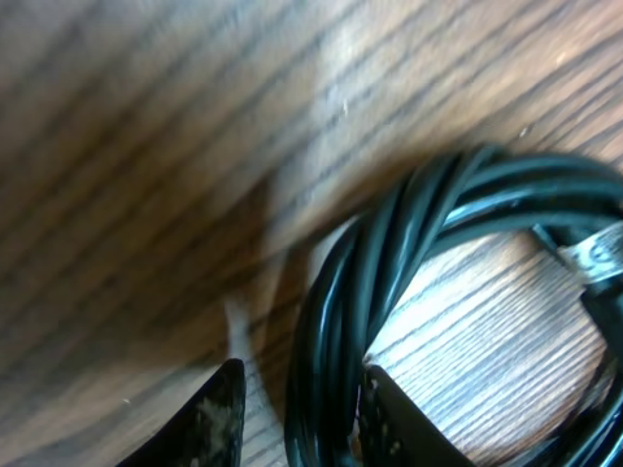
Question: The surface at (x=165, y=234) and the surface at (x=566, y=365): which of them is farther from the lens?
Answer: surface at (x=566, y=365)

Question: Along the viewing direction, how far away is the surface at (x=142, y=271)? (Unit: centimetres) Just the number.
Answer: 9.0

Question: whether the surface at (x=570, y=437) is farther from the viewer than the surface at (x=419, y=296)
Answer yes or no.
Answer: yes

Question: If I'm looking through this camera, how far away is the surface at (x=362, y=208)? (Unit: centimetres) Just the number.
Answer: 9.8

